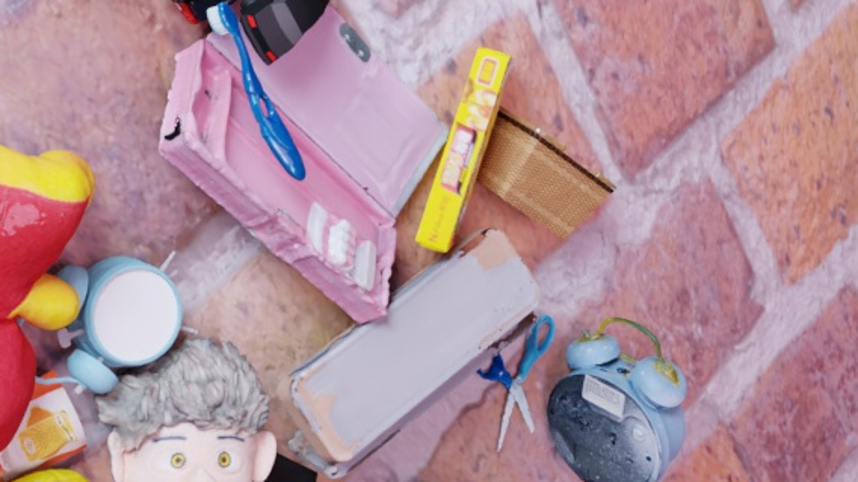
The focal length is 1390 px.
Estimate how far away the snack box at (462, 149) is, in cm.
104.1
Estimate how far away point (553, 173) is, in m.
1.07
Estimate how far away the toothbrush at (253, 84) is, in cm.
89.2
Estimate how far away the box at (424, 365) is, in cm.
104.6
